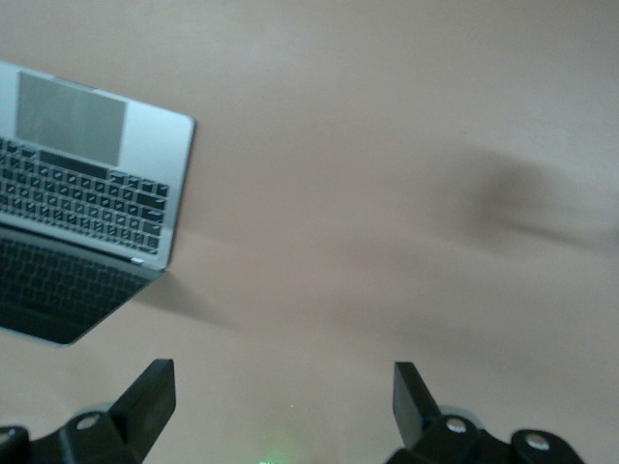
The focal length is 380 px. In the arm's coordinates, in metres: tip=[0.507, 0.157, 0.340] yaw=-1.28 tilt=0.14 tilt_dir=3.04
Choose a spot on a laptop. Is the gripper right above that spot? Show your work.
Laptop: pixel (93, 159)
Where the gripper would land: (314, 216)
Gap right in the image ≈ -0.284 m
Gap up in the image ≈ 0.080 m
Image right, in the arm's axes = (cos(yaw), sin(yaw)) = (cos(-1.28), sin(-1.28)) = (0.287, -0.958)
Image up, in the arm's axes = (-sin(yaw), cos(yaw)) = (0.958, 0.287)
Move = gap right × image right + gap up × image up = -0.284 × (0.287, -0.958) + 0.080 × (0.958, 0.287) = (-0.005, 0.295) m
Target = tip + move = (0.507, 0.157) + (-0.005, 0.295) = (0.502, 0.452) m
Distance to move = √((-0.005)² + 0.295²) = 0.295 m
Lined up (within 0.02 m)? 0.295 ≥ 0.02, so no
